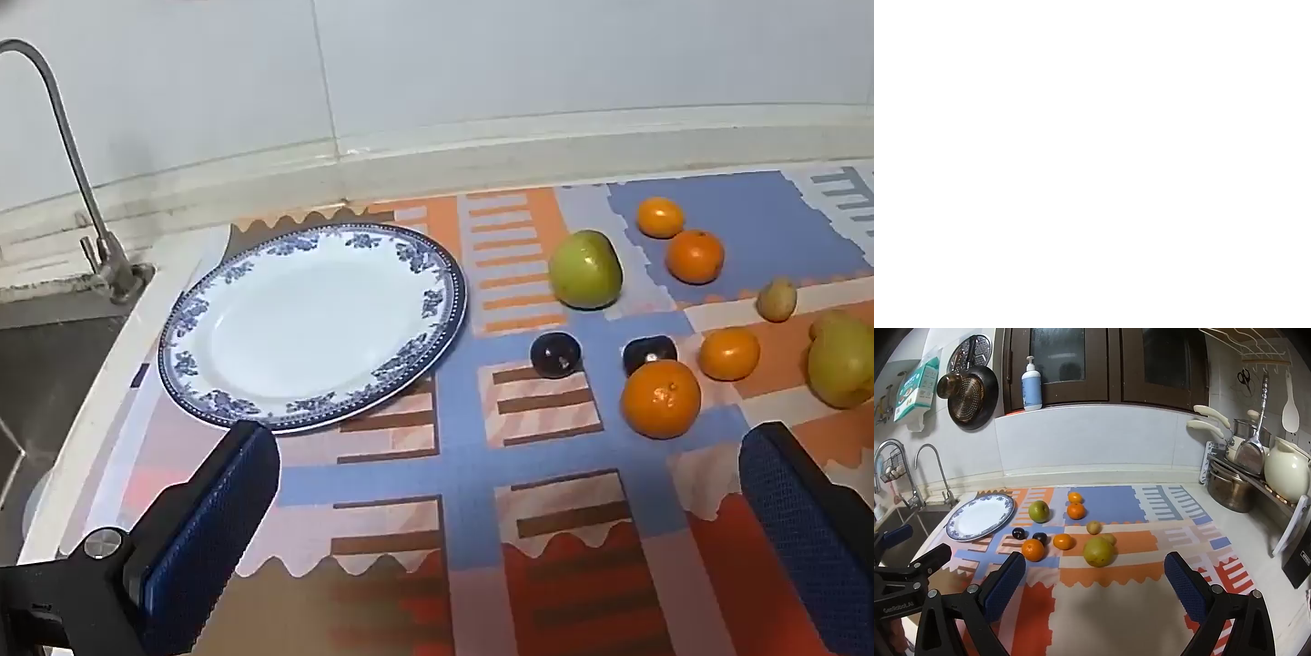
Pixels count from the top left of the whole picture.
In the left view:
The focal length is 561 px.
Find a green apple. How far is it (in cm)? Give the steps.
Location: (585, 269)
Endpoints: (585, 229), (585, 311)
Apparent size = 311 - 229 = 82 px
Actual size ≈ 5.1 cm
Distance from the camera = focal length · actual size / apparent size = 561 · 5.1 / 82 = 34.9 cm
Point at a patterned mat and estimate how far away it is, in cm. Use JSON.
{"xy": [561, 559], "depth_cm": 22.0}
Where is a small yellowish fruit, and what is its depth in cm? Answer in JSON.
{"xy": [776, 300], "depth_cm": 33.0}
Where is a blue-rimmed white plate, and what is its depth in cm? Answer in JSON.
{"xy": [314, 327], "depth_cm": 35.9}
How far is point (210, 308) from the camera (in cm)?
37.2
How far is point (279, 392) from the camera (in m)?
0.308
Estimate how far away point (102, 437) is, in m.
0.276
